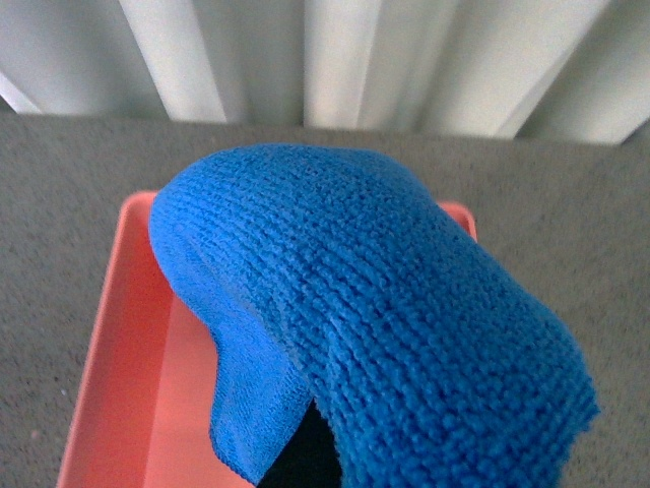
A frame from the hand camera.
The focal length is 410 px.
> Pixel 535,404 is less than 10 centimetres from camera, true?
yep
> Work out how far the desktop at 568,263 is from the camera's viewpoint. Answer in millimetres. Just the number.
405
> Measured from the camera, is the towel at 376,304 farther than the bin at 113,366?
nope
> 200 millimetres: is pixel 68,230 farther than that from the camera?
yep
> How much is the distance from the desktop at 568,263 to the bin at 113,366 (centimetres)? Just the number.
41.2
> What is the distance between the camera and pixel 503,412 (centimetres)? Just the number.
6.0
